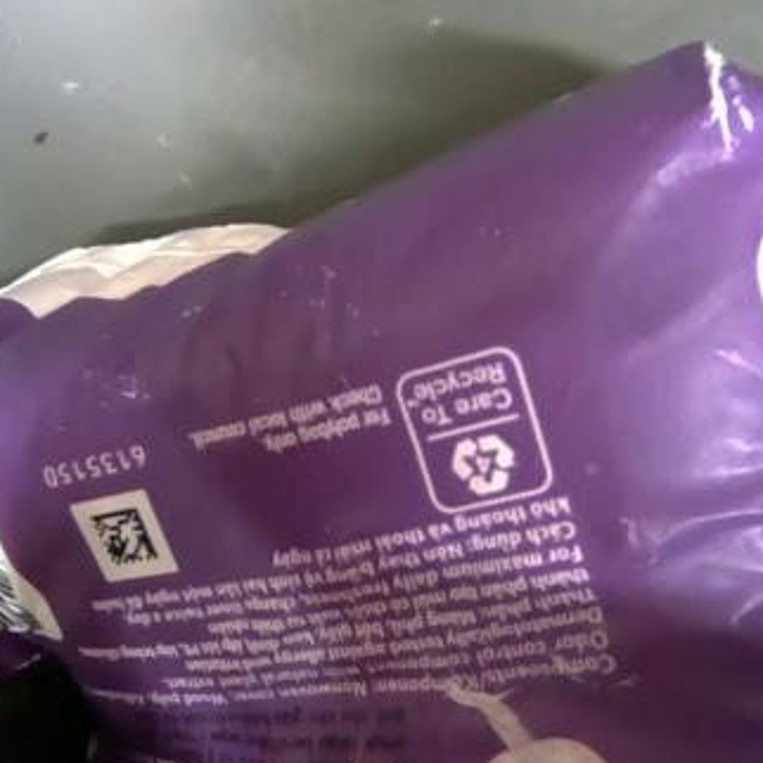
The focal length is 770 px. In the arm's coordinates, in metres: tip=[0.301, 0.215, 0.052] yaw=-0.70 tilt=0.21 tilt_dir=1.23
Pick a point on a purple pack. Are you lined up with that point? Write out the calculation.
Purple pack: pixel (415, 484)
Where the gripper would land: (471, 700)
Offset right in the picture ≈ -0.002 m
Offset up in the picture ≈ 0.036 m
Picture right, in the arm's axes = (cos(yaw), sin(yaw)) = (cos(-0.70), sin(-0.70)) = (0.765, -0.644)
Picture up, in the arm's axes = (-sin(yaw), cos(yaw)) = (0.644, 0.765)
Move = offset right * picture right + offset up * picture up = -0.002 * (0.765, -0.644) + 0.036 * (0.644, 0.765) = (0.022, 0.029) m
Goal = tip + move = (0.301, 0.215) + (0.022, 0.029) = (0.323, 0.244) m
Distance to move = sqrt(0.022^2 + 0.029^2) = 0.036 m
Lined up (within 0.02 m)? 0.036 >= 0.02, so no
